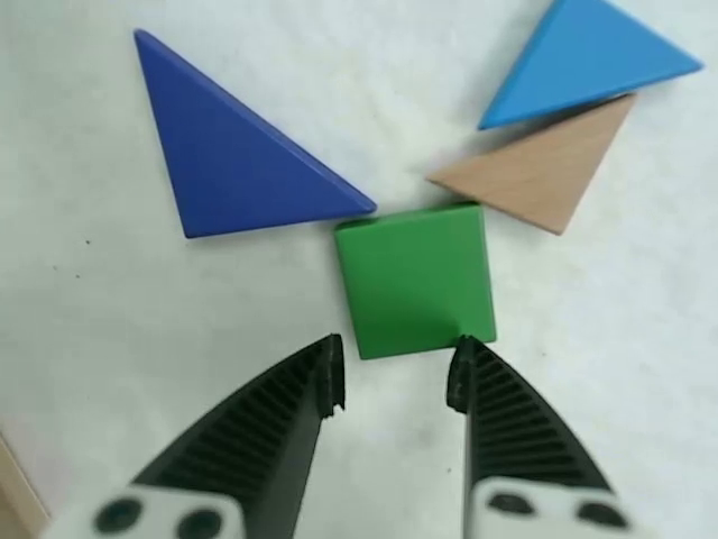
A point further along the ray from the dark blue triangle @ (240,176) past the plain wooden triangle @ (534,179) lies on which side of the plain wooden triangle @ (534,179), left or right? right
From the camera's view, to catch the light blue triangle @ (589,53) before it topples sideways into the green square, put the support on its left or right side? left
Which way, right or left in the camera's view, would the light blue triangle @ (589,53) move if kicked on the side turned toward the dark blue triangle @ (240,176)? right
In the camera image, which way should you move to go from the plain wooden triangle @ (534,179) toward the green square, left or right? left
